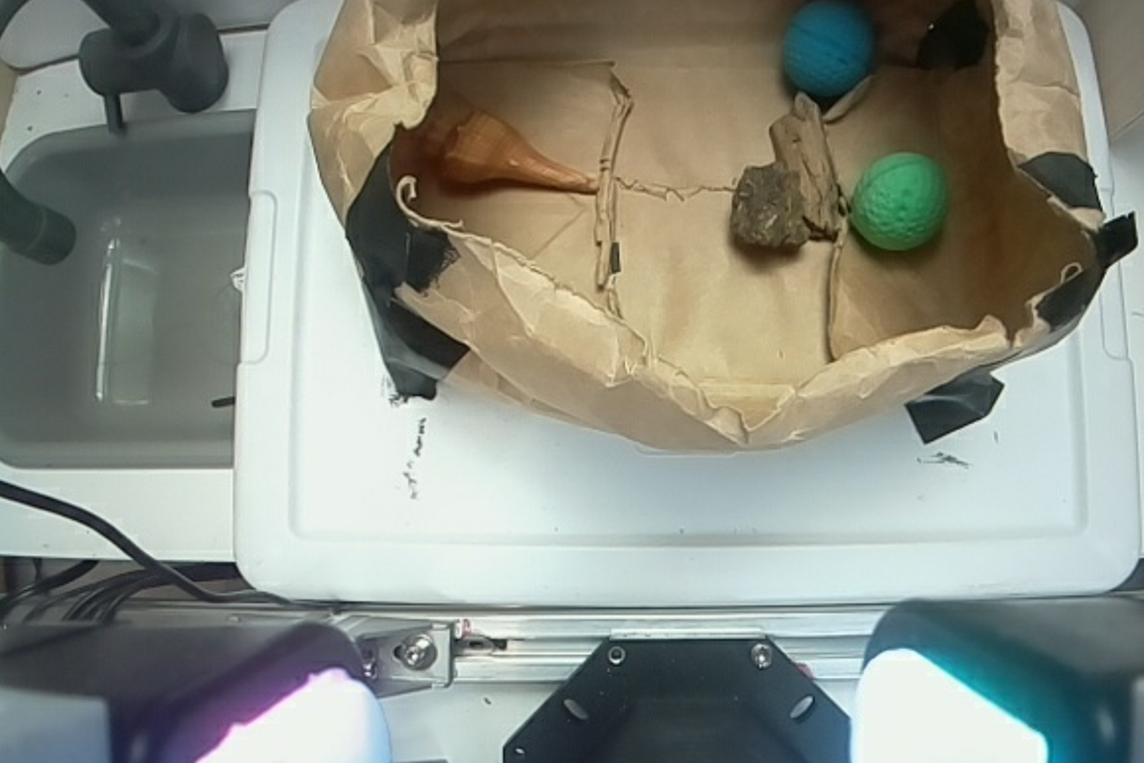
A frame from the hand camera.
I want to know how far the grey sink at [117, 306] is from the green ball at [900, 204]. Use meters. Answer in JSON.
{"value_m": 0.395}
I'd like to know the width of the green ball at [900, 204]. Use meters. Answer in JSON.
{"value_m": 0.038}
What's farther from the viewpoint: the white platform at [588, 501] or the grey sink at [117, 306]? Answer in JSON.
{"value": "grey sink"}
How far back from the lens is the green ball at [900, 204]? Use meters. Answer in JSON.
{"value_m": 0.258}
